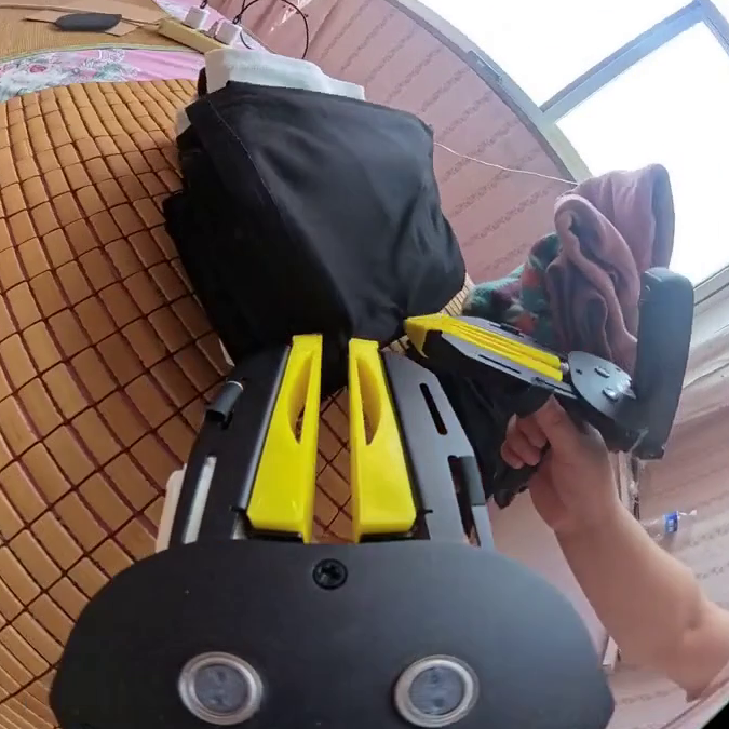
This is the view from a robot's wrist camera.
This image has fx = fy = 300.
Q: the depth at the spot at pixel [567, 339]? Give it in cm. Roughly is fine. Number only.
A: 30
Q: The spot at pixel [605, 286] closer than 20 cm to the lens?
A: No.
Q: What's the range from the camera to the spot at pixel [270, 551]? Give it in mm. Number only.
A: 51
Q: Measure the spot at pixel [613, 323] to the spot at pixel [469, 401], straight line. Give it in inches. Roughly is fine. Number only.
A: 7
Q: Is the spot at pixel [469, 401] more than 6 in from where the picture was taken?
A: Yes.
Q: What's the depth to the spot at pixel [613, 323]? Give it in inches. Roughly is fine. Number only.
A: 10
